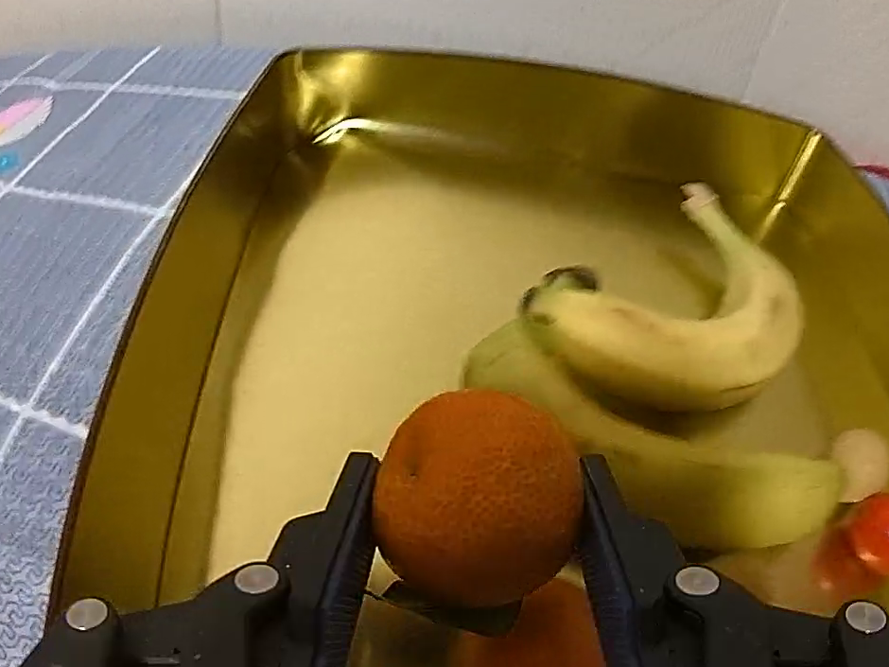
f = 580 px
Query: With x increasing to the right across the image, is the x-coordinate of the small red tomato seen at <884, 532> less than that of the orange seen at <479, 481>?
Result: no
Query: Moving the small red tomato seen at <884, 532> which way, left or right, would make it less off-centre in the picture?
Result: left
